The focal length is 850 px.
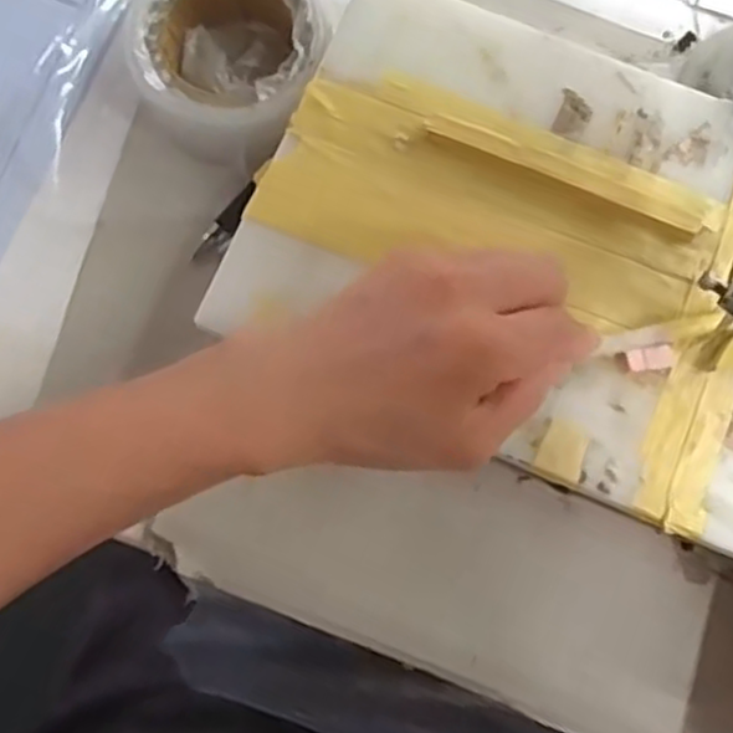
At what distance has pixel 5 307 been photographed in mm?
436

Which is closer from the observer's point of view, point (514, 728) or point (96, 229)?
point (96, 229)

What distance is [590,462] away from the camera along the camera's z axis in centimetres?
37.2

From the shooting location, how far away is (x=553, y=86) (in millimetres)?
398

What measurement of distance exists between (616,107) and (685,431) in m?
0.155

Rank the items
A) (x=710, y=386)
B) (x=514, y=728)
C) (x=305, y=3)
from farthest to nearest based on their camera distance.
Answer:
(x=514, y=728) > (x=305, y=3) > (x=710, y=386)

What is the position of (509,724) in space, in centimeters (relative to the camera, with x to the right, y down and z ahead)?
(7.9, 19.7, 49.4)

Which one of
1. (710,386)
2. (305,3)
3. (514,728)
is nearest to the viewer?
(710,386)

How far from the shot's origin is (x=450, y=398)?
12.49 inches

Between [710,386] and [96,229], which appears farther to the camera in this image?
[96,229]

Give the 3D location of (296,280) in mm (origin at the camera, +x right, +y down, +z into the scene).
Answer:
(-32, -40, 385)

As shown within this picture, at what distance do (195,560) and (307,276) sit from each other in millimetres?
146

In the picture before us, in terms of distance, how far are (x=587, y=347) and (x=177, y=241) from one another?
0.213m

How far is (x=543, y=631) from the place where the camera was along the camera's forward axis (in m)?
0.422

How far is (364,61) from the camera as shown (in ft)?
1.286

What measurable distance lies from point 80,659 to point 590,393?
16.77 inches

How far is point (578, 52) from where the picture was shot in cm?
40.4

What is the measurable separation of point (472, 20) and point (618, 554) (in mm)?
270

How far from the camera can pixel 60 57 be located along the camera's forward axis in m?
0.448

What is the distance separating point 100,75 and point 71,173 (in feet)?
0.191

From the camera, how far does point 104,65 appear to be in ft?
1.495

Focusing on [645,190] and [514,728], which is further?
[514,728]

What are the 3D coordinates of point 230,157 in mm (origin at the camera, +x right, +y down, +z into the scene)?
(-68, -105, 420)
